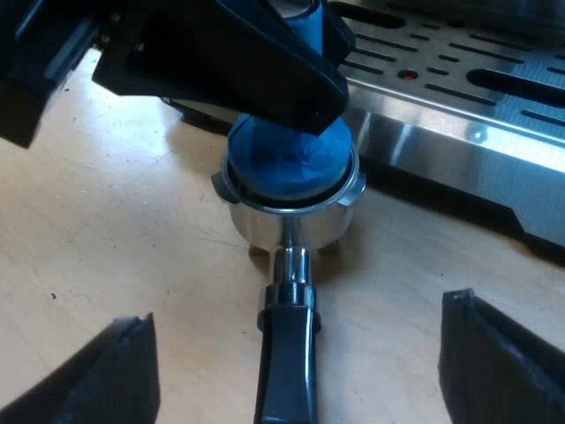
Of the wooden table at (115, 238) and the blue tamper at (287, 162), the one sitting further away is the wooden table.
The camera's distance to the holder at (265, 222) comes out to 219 millimetres.
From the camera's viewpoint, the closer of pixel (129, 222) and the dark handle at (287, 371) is the dark handle at (287, 371).
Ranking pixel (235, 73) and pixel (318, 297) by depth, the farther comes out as pixel (318, 297).
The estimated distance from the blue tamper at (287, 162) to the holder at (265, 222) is 27 millimetres.
